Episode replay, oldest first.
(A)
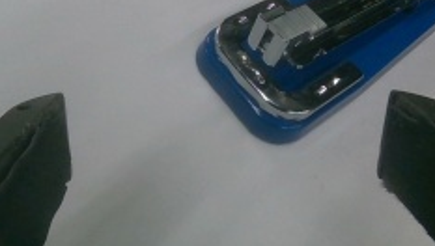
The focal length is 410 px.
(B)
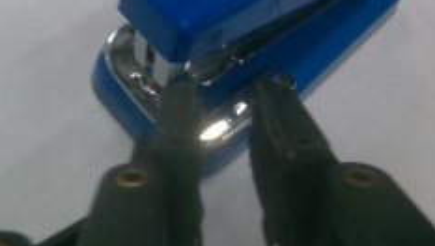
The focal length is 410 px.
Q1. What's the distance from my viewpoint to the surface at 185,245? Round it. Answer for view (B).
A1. ~8 centimetres

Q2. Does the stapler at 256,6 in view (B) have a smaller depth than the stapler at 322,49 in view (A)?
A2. yes

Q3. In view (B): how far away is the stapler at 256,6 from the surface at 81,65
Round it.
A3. ~7 centimetres

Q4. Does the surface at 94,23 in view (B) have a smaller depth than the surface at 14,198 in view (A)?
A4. no

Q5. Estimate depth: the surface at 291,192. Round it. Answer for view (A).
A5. ~16 centimetres

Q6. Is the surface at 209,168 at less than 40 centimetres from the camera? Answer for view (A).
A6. yes

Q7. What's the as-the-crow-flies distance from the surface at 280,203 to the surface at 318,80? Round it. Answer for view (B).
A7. ~8 centimetres

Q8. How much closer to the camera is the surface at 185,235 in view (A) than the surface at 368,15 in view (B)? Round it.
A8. 3 centimetres

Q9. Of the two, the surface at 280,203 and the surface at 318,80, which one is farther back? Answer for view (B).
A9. the surface at 318,80

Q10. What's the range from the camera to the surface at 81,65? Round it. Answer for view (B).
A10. ~14 centimetres

